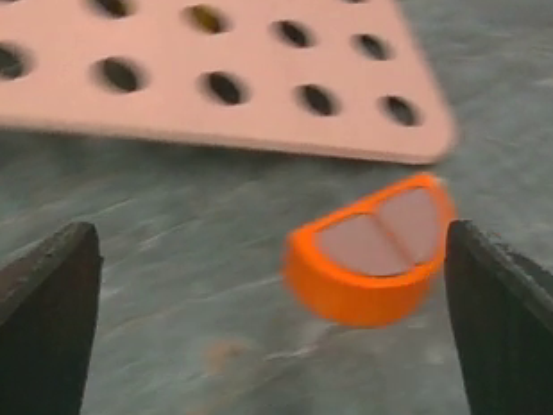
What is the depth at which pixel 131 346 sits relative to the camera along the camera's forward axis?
0.28 metres

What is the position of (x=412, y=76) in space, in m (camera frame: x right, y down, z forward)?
(0.066, -0.064, 0.369)

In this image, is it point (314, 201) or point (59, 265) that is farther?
point (314, 201)

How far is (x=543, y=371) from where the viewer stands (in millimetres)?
100

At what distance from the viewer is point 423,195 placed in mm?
298

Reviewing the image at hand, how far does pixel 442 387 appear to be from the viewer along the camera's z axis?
0.29m

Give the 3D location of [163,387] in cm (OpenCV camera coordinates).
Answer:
(-3.9, 6.3, 27.7)

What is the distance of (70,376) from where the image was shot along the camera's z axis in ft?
0.42

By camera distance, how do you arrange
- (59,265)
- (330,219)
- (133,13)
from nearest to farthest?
(59,265), (330,219), (133,13)

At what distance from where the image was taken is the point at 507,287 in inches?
4.56

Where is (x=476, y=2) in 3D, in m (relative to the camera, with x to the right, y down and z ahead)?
(0.112, -0.114, 0.421)

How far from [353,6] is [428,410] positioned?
20.6 cm

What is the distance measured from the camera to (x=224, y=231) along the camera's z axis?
0.32 metres

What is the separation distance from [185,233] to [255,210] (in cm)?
3.1

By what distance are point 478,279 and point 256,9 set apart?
0.819 ft

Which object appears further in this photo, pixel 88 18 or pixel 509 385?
pixel 88 18

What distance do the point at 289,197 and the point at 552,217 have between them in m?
0.12

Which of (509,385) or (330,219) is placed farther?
(330,219)

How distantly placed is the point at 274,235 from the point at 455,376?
8.9 centimetres

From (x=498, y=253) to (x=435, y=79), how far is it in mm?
270

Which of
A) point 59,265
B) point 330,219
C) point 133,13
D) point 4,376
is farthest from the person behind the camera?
point 133,13

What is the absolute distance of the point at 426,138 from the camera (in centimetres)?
34.5

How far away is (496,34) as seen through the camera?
40.6 cm
